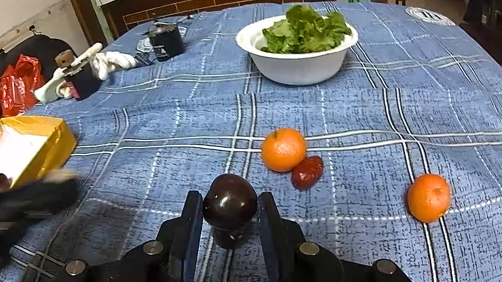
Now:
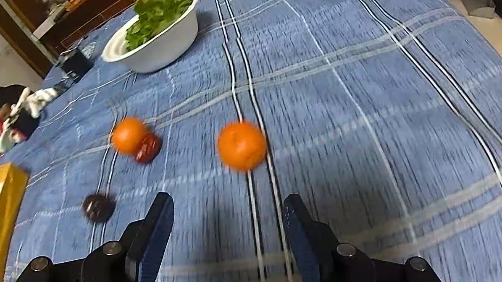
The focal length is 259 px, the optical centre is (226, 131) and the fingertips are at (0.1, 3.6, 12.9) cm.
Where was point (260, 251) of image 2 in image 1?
out of view
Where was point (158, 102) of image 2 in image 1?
[304, 122]
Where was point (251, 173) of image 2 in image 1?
[427, 225]
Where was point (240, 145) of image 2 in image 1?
[441, 199]
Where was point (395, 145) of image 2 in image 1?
out of view
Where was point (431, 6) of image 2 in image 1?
out of view
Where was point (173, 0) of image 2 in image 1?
[331, 22]
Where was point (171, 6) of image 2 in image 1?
[327, 27]
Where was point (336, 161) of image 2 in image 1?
[486, 227]
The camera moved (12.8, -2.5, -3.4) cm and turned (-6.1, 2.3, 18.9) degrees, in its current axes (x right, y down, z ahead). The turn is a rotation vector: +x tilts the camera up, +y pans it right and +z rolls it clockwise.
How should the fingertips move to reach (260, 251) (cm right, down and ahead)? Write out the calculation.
In image 1: out of view, so can't triangulate
Estimated depth ≈ 13.8 cm
Right of the camera ≈ 2.0 cm
Down from the camera ≈ 7.0 cm
From the fingertips = (right, down, depth) - fingertips = (2.0, 7.0, 13.8) - (0.1, 3.6, 12.9) = (1.9, 3.4, 0.9) cm
Between the fingers? no
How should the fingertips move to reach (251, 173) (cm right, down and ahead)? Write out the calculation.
In image 1: (427, 225)
Lens distortion: too large to triangulate
Estimated depth ≈ 17.3 cm
Right of the camera = (x - centre x) · depth / focal length = (251 - 226) · 17.3 / 259 = 1.7 cm
Down from the camera = (y - centre y) · depth / focal length = (173 - 131) · 17.3 / 259 = 2.8 cm
From the fingertips = (right, down, depth) - fingertips = (1.7, 2.8, 17.3) - (0.1, 3.6, 12.9) = (1.6, -0.8, 4.4) cm
Between the fingers? no
